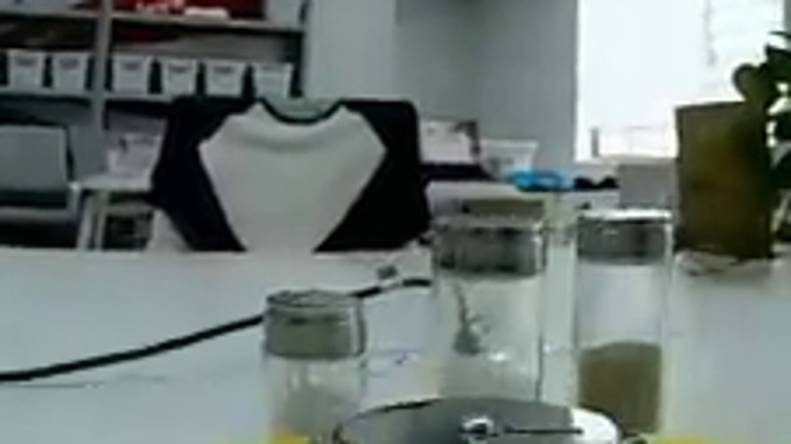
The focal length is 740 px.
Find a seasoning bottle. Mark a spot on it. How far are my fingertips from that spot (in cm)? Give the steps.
Where the fingertips would meet: pixel (467, 404), depth: about 12.4 cm
Seasoning bottle: pixel (624, 249), depth: about 37.8 cm
Ahead = object depth - fingertip depth = 37.8 - 12.4 = 25.4 cm
Right of the fingertips: about 7.7 cm
Down from the fingertips: about 1.7 cm
Distance = sqrt(ahead^2 + right^2 + down^2) = sqrt(25.4^2 + 7.7^2 + 1.7^2) = 26.6 cm
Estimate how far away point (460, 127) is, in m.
3.607
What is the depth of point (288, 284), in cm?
81.9
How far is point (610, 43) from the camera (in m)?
4.315
